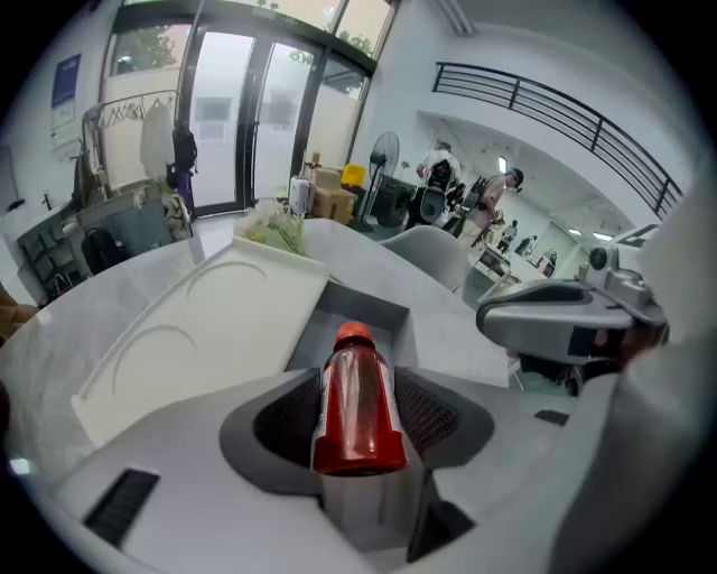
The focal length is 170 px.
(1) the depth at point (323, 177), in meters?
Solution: 2.147 m
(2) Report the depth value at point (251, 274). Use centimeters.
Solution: 16.5 cm
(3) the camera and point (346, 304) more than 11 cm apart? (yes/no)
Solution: yes
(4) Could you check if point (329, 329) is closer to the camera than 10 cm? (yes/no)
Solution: no
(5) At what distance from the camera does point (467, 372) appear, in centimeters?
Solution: 22.9 cm
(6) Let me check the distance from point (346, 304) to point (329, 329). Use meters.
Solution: 0.041 m
